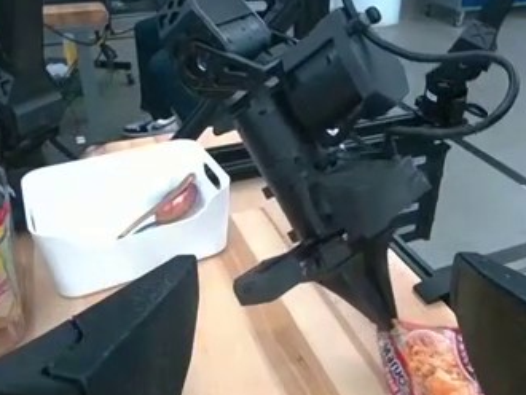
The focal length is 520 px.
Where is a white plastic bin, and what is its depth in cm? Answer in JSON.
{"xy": [118, 222], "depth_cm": 62.5}
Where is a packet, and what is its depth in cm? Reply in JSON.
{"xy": [435, 391], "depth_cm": 36.2}
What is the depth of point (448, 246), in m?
2.11
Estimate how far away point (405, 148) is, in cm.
82.3
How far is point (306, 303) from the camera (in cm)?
50.7
